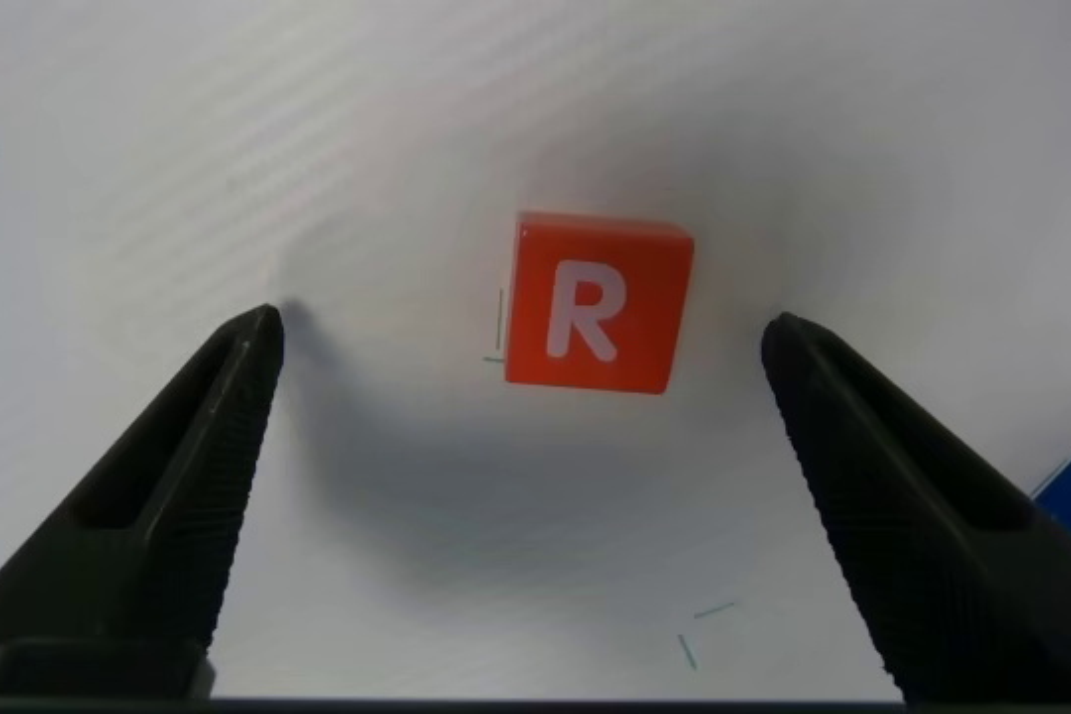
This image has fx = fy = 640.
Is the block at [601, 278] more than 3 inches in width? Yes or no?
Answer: no
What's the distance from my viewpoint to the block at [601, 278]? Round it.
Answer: around 0.11 meters
